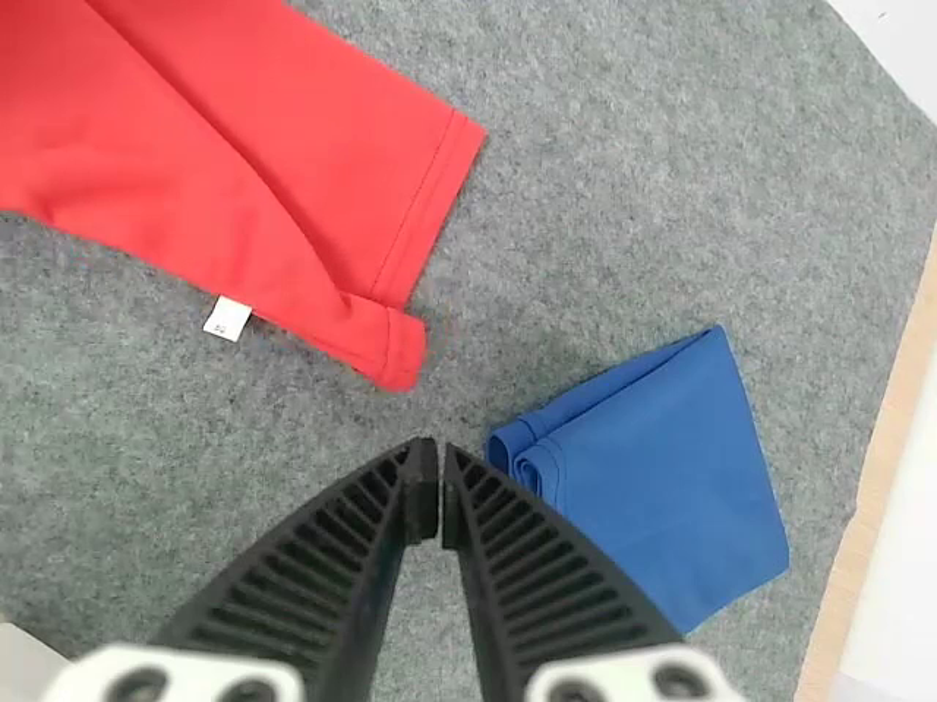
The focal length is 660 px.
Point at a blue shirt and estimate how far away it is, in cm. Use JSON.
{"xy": [659, 484], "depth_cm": 36.8}
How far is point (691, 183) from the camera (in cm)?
40.3
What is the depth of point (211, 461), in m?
0.281
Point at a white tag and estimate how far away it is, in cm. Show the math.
Location: (227, 316)
Edge pixels: (219, 335), (236, 301)
Apparent size = sqrt((236 - 219)^2 + (335 - 301)^2) = 38 px
Real size: about 1.6 cm
Distance = focal length * real size / apparent size = 660 * 1.6 / 38 = 27.8 cm
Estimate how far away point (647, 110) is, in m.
0.388
